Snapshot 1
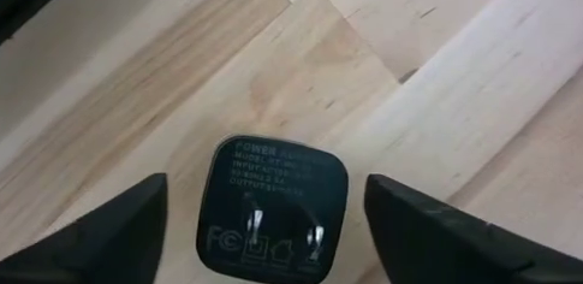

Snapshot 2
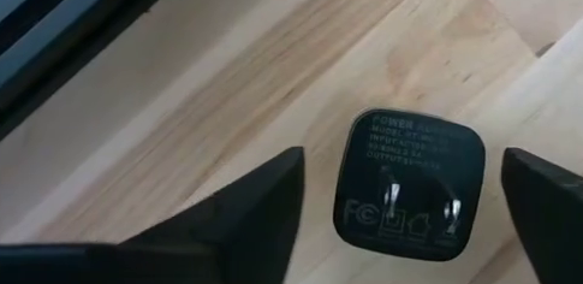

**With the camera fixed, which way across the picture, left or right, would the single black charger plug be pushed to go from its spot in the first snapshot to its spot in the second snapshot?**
Right

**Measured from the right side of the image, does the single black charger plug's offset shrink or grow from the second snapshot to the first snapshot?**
Grow

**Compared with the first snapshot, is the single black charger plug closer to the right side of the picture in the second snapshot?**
Yes

